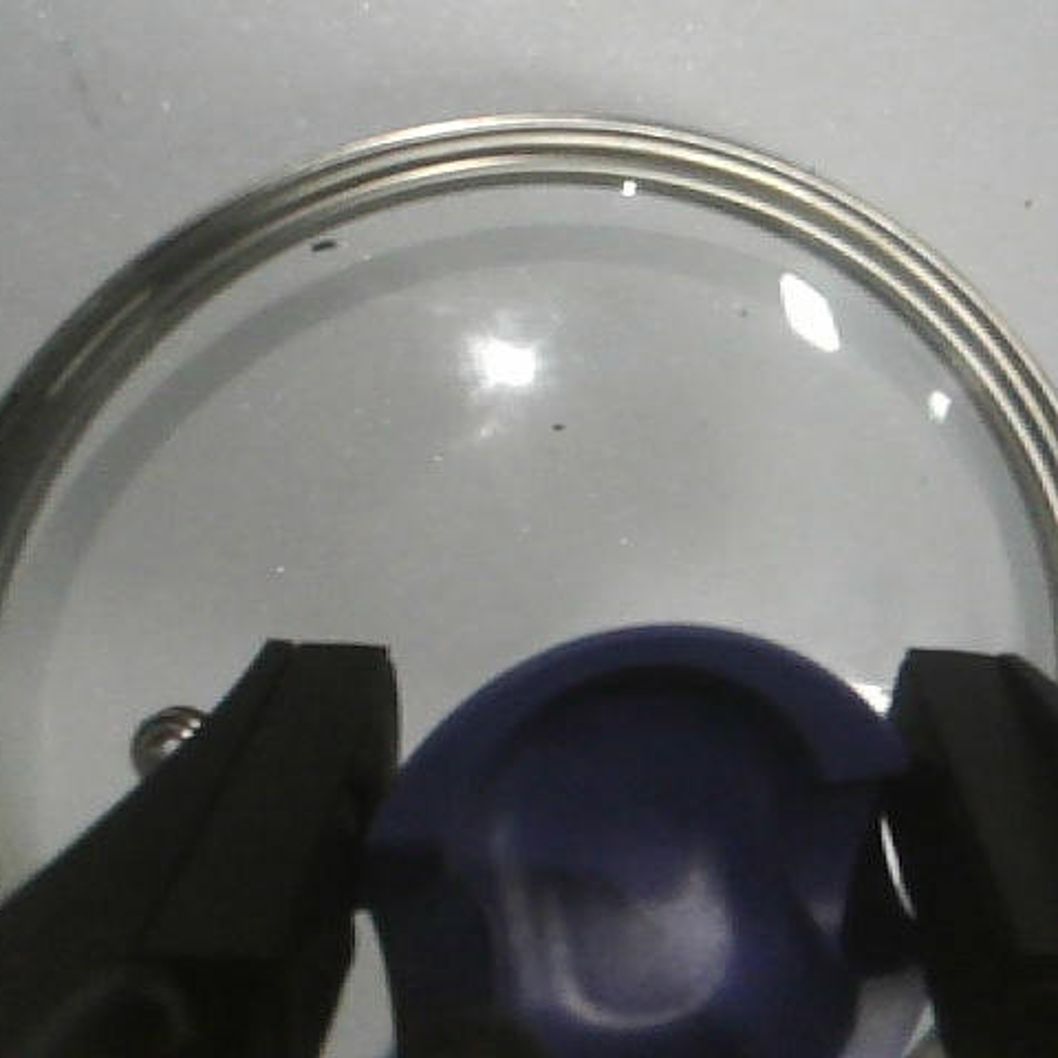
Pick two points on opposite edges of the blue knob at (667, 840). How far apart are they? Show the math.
Actual span ≈ 4.7 cm
Opposite edges: (371, 840), (878, 840)
Span in pixels = 878 - 371 = 507 px
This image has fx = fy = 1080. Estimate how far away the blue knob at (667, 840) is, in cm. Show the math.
Distance = focal length * actual span / span in pixels = 1080 * 4.7 / 507 = 10.0 cm
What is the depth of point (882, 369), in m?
0.176
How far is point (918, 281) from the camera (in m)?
0.174
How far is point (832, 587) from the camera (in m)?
0.178
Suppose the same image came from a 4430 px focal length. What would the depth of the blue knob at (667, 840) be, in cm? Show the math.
Distance = focal length * actual span / span in pixels = 4430 * 4.7 / 507 = 41.1 cm
